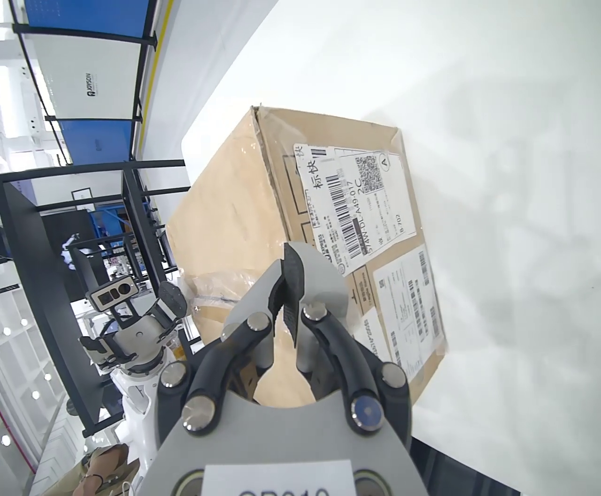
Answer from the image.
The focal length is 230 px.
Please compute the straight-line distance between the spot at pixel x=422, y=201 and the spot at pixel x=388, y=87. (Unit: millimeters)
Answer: 112 millimetres.
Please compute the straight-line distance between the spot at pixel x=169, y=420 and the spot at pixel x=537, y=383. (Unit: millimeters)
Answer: 276 millimetres.
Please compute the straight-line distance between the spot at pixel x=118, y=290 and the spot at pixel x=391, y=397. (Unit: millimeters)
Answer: 432 millimetres.
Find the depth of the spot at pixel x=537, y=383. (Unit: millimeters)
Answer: 178 millimetres.
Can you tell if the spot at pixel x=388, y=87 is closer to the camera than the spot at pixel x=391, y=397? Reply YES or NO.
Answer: NO.
